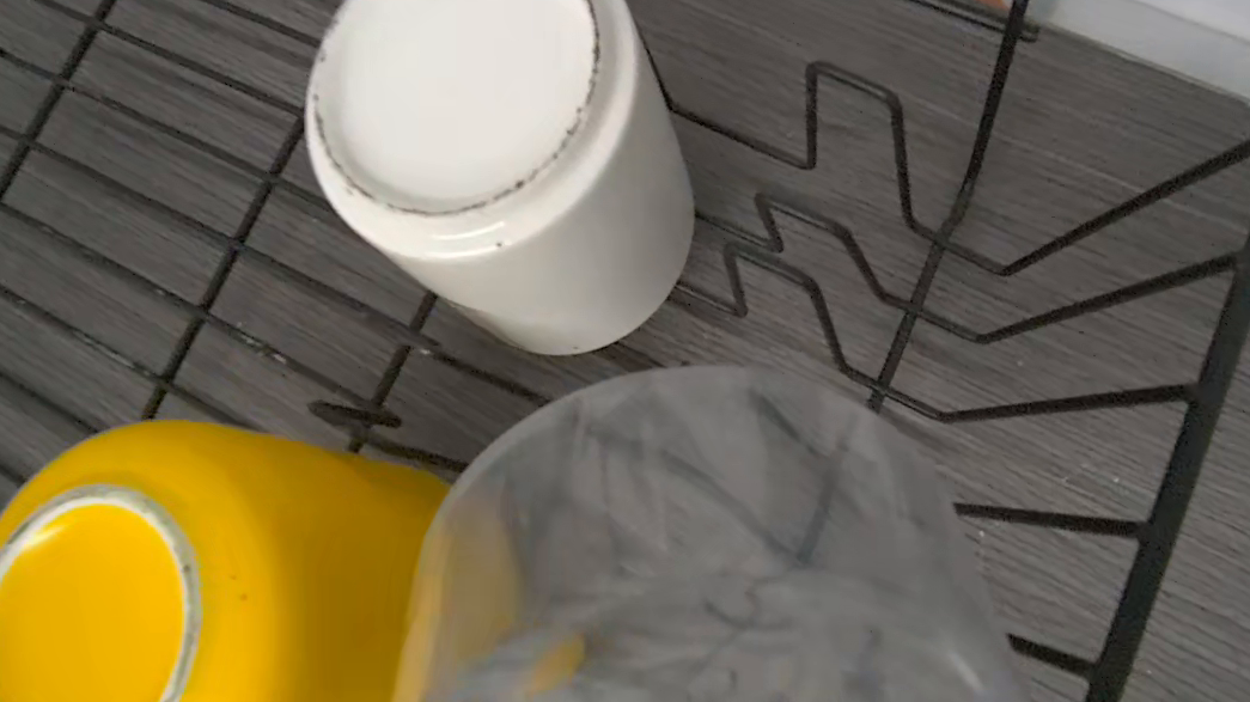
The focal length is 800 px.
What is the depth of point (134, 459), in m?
0.16
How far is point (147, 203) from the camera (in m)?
0.30
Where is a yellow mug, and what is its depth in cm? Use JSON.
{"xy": [160, 670], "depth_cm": 14.4}
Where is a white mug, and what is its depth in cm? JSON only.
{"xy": [495, 157], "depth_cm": 17.3}
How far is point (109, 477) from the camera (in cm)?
15.7
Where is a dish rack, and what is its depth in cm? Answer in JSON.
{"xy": [758, 251], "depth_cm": 27.2}
